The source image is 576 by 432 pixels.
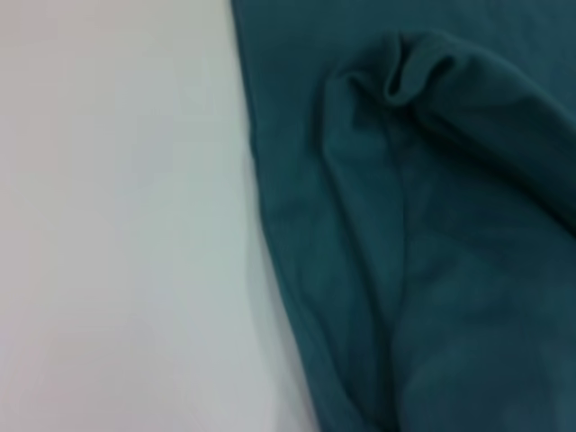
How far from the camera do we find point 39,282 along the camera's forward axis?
0.21 metres

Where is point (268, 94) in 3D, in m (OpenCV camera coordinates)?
(-0.006, -0.059, 0.262)

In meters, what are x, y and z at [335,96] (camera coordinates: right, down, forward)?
(0.025, -0.056, 0.253)

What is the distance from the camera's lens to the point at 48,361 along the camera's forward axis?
0.20 metres

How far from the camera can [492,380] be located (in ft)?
0.75

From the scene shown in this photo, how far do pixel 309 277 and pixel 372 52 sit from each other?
0.10 metres

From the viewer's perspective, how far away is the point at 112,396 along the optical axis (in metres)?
0.20

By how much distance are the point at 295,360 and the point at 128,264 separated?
7.7cm

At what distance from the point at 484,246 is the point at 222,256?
123 mm

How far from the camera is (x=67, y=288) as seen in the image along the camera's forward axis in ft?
0.68

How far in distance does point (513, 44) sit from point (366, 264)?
17.9cm

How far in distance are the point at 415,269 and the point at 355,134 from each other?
0.07 metres

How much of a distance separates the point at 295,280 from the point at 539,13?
0.24 meters

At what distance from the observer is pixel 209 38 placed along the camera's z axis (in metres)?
0.27

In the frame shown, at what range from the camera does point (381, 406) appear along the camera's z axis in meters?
0.22

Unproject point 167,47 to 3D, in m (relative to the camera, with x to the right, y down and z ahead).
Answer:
(-0.054, -0.081, 0.260)

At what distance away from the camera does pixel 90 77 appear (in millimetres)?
244

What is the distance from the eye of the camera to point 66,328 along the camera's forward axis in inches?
7.97
